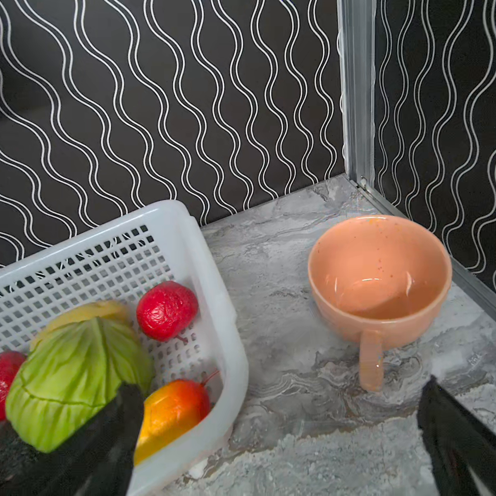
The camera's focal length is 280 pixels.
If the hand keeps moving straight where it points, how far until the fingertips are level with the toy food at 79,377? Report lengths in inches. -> 3.1
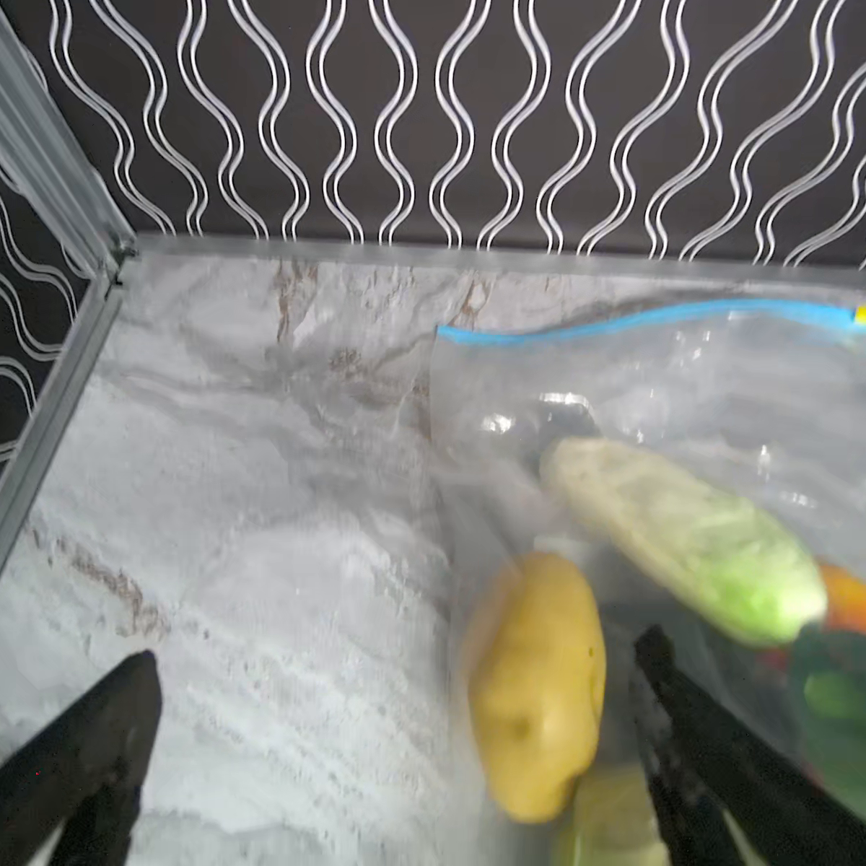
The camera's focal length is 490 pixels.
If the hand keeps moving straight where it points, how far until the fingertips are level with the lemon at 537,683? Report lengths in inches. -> 2.2
